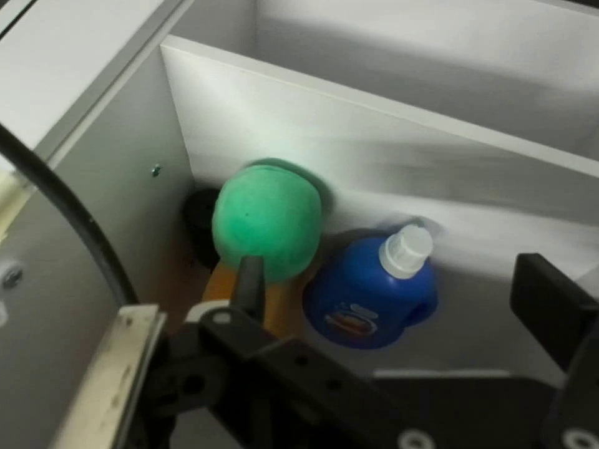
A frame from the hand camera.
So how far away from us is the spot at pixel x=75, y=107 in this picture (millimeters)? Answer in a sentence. The range from the camera to the spot at pixel x=75, y=107 is 189 millimeters.
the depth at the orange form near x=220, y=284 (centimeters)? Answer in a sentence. The orange form near x=220, y=284 has a depth from the camera of 28.0 centimeters.
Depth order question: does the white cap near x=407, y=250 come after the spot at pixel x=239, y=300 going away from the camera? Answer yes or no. yes
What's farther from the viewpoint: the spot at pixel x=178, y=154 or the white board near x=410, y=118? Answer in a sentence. Looking at the spot at pixel x=178, y=154 and the white board near x=410, y=118, the one further back is the spot at pixel x=178, y=154.
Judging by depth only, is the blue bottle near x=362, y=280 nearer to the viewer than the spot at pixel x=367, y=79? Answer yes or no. yes
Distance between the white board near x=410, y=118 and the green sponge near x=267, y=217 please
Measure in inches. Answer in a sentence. The white board near x=410, y=118 and the green sponge near x=267, y=217 are 3.4 inches apart.
